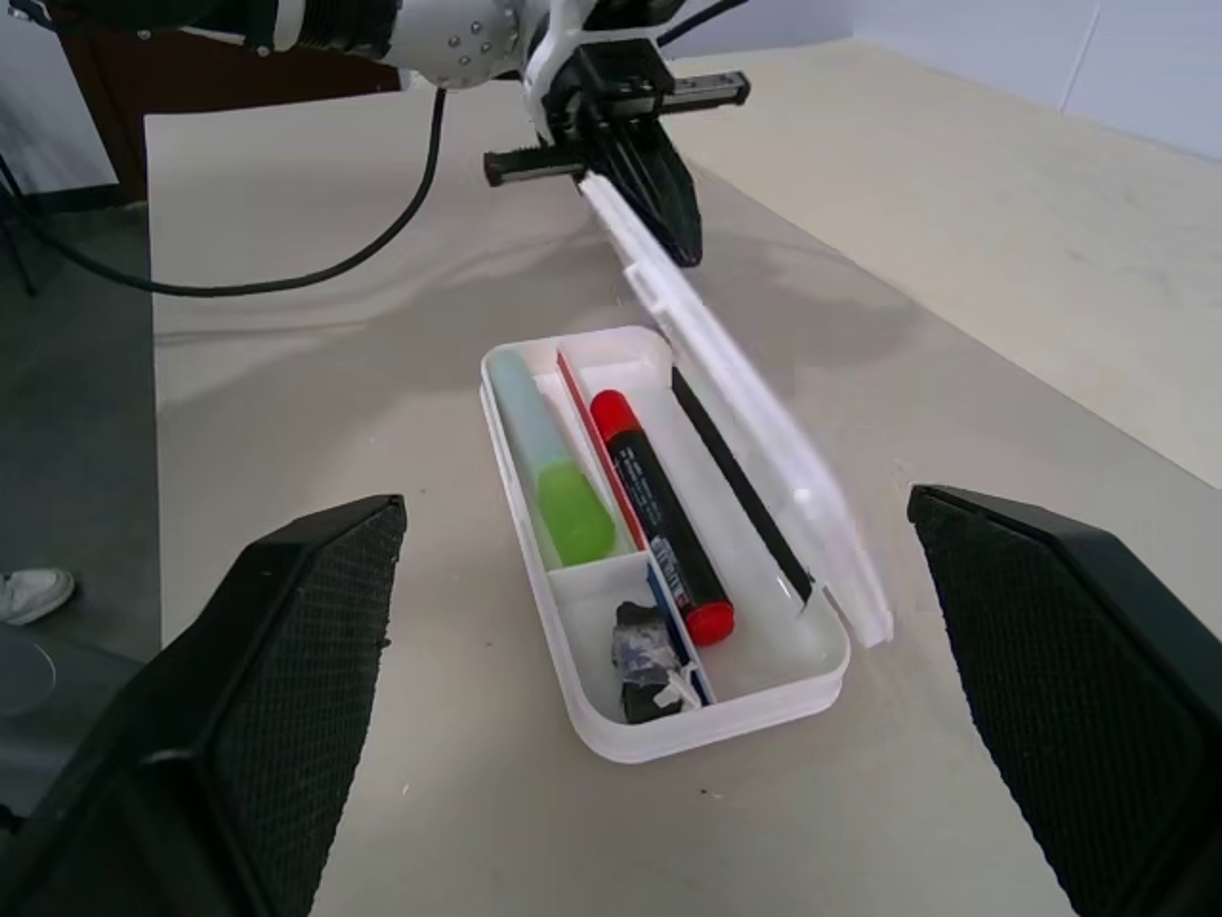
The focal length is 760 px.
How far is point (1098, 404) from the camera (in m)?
0.36
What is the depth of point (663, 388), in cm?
35.3
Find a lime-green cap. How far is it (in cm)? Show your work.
Pixel: (545, 480)
Opposite edges: (544, 524), (600, 501)
Apparent size = sqrt((600 - 544)**2 + (524 - 501)**2) = 61 px
Actual size ~ 2.2 cm
Distance from the camera = focal length * actual size / apparent size = 760 * 2.2 / 61 = 27.4 cm
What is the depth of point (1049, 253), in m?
0.48
